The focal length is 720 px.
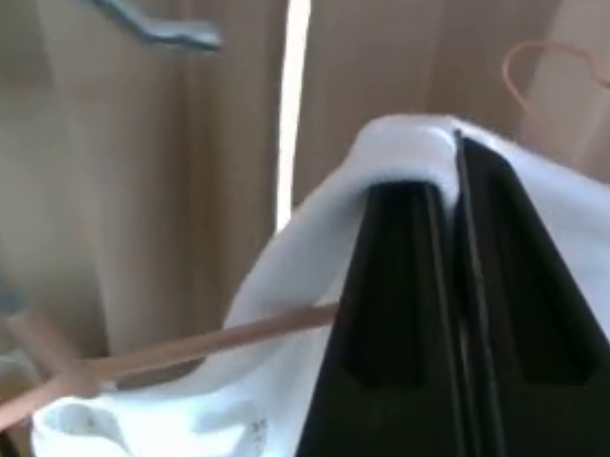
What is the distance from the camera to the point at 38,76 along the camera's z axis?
2.291 ft

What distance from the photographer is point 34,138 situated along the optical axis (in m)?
0.773

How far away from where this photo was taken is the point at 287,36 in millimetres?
586

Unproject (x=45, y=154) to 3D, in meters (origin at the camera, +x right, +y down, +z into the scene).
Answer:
(-0.277, -0.081, 0.797)

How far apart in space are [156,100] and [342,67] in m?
0.187

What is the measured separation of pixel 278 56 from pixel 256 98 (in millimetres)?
56

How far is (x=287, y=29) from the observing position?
581 mm

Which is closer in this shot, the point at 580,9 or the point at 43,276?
the point at 580,9

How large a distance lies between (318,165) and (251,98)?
4.33 inches

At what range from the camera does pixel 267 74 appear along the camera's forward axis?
2.049ft

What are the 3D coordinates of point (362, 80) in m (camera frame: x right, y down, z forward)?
(0.050, -0.128, 0.611)

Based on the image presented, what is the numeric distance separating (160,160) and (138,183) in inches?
1.87

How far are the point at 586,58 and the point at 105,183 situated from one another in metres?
0.529

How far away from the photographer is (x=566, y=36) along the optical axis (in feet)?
1.734

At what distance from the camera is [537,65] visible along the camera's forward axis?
1.828ft

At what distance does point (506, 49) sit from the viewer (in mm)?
557

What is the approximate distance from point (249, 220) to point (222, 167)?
92mm

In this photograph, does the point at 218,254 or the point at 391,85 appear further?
the point at 218,254

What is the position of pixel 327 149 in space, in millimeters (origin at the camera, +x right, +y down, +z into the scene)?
(22, -78, 701)

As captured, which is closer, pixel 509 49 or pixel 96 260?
pixel 509 49

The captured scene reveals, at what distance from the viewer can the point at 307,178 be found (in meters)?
0.746
